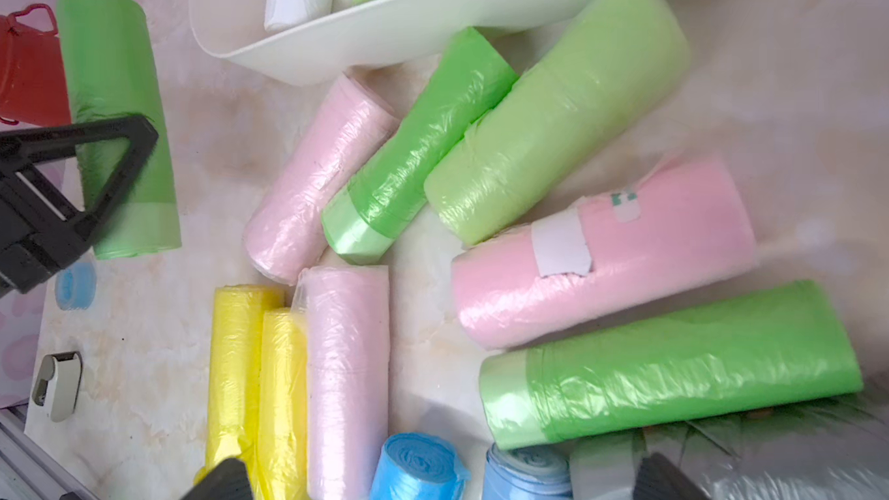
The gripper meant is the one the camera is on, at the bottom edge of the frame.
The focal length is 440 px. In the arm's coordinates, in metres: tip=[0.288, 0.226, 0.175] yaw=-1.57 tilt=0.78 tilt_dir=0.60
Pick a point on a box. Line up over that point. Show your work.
Box: pixel (424, 17)
Spot straight below the gripper: (568, 392)
Offset right in the image ≈ -0.062 m
Offset up in the image ≈ 0.178 m
Image right, in the arm's axes = (cos(yaw), sin(yaw)) = (cos(-1.57), sin(-1.57)) = (0.001, -1.000)
Image up, in the arm's axes = (-sin(yaw), cos(yaw)) = (1.000, 0.001)
Move = offset right * image right + offset up * image up = -0.062 * (0.001, -1.000) + 0.178 * (1.000, 0.001) = (0.178, 0.062) m
Target = tip + move = (0.288, 0.226) + (0.178, 0.062) = (0.466, 0.288) m
Distance to move = sqrt(0.178^2 + 0.062^2) = 0.188 m
Lined up before moving (within 0.02 m)? 0.188 >= 0.02, so no
